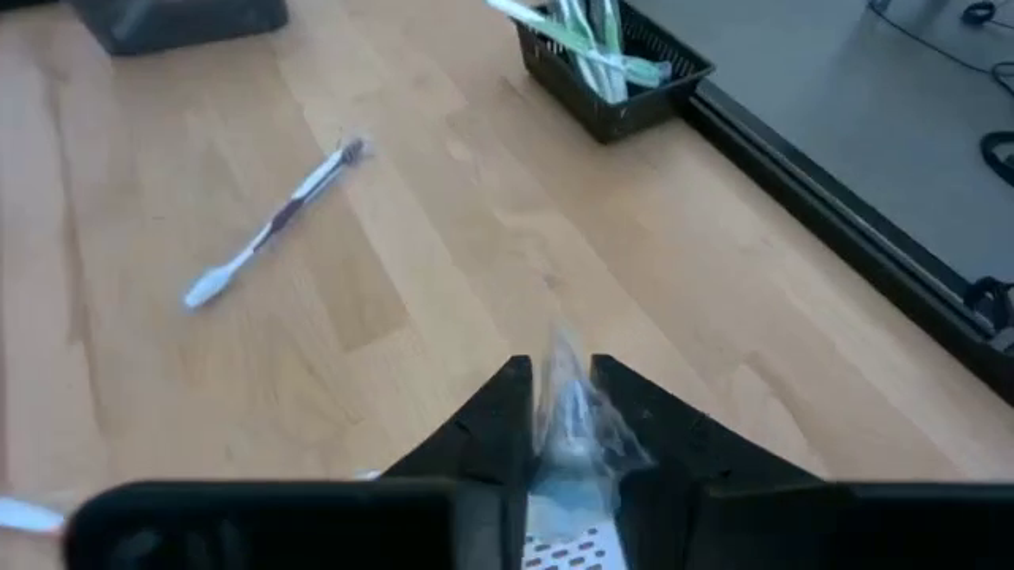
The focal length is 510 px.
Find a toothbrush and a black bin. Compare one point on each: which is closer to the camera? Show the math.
Toothbrush: pixel (213, 282), depth ≈ 34.5 cm
Black bin: pixel (138, 26), depth ≈ 48.6 cm
Depths: 34.5 < 48.6
Closer: toothbrush
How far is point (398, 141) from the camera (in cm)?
43.8
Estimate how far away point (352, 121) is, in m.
0.451
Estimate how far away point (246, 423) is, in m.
0.296
